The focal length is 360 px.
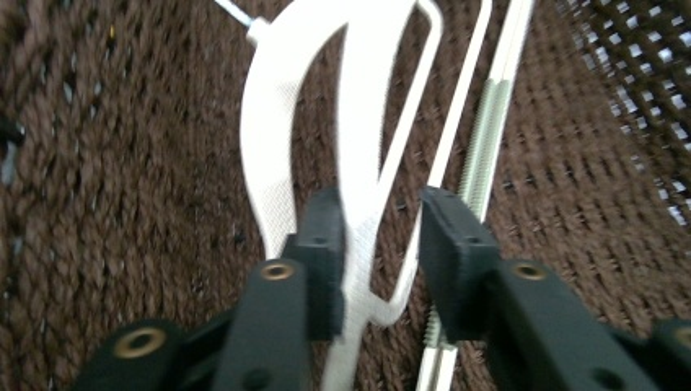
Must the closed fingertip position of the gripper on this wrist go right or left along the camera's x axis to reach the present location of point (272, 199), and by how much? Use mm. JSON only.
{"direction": "left", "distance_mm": 31}

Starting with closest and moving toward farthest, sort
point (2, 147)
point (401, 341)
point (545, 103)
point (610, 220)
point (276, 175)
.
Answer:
point (2, 147)
point (276, 175)
point (401, 341)
point (610, 220)
point (545, 103)

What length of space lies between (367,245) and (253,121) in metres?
0.048

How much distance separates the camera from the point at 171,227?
0.151m

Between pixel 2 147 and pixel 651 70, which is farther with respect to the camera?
pixel 651 70

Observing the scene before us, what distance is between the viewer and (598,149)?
0.202 meters

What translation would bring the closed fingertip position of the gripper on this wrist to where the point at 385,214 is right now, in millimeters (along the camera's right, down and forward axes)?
(11, 2, 72)

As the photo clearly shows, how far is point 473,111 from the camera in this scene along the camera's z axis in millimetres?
210

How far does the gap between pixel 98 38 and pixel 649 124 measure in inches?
10.46

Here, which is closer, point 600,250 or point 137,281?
point 137,281

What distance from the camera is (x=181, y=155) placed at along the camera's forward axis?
0.592ft

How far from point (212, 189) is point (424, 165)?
11.5 cm

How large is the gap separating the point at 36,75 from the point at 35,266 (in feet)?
0.146

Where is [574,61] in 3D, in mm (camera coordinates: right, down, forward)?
(146, -86, 225)

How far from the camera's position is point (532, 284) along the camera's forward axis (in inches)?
2.52

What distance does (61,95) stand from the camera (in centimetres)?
8.9

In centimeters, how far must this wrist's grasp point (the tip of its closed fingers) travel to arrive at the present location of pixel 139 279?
8.0

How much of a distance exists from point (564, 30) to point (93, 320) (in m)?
0.292

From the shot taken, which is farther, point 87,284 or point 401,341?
point 401,341

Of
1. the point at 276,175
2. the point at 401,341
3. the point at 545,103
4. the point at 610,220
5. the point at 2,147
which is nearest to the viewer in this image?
the point at 2,147

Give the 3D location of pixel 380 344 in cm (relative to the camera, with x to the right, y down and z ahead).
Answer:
(1.6, 6.9, 16.4)

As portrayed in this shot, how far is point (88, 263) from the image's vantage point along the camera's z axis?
9.0cm

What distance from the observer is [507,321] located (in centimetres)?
6.2

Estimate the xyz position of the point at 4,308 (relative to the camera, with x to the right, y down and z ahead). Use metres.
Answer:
(-0.064, 0.021, 0.066)

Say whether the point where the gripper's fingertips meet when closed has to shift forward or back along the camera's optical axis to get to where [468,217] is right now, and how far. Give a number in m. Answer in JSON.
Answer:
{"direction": "back", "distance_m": 0.027}

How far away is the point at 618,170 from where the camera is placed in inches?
7.77

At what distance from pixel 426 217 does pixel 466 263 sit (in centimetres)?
2.3
